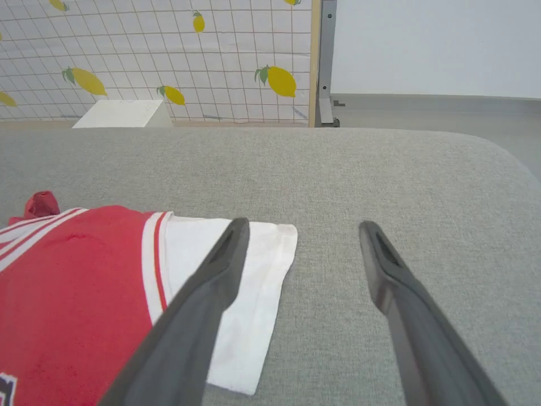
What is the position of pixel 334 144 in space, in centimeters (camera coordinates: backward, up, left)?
(-34.8, 7.4, -8.2)

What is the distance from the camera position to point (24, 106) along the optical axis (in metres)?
0.967

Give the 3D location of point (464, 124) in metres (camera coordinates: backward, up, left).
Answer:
(-0.936, 0.283, -0.700)

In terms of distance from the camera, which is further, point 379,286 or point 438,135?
point 438,135

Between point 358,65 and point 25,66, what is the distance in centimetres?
103.7

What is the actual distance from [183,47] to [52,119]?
589mm

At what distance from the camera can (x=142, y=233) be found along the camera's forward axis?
246 mm

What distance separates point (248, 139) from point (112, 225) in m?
0.184

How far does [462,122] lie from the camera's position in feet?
3.102

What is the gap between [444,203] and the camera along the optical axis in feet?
0.900

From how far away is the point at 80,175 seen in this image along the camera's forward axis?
32.5 centimetres

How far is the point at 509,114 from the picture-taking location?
966mm

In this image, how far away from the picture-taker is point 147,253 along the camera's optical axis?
0.235 m

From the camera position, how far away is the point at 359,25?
81.6 cm

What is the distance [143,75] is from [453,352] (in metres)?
0.972

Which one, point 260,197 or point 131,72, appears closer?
point 260,197
